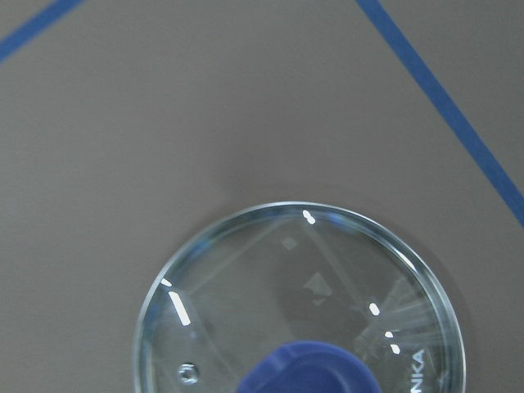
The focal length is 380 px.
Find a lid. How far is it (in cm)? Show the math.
Position in the image: (291, 295)
Edge pixels: (146, 297), (446, 297)
Size in the image = 446 - 146 = 300 px
Physical size ≈ 16.6 cm
Distance = focal length × physical size / size in the image = 380 × 16.6 / 300 = 21.0 cm
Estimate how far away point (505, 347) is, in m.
0.21
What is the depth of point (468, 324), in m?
0.21
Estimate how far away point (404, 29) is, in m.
0.21
